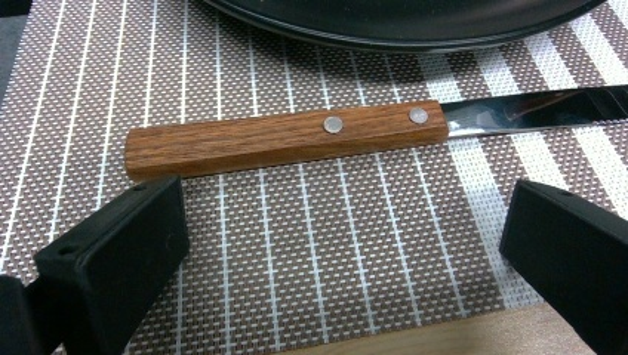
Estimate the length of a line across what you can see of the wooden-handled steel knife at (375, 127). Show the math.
Actual size ≈ 1.3 cm
Opposite edges: (374, 107), (378, 150)
Apparent size = √((378 - 374)² + (150 - 107)²) = 43 px
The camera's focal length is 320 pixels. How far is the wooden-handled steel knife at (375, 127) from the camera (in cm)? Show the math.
Distance = focal length · actual size / apparent size = 320 · 1.3 / 43 = 9.7 cm
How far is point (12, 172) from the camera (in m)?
0.104
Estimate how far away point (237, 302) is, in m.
0.089
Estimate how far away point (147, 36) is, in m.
0.129
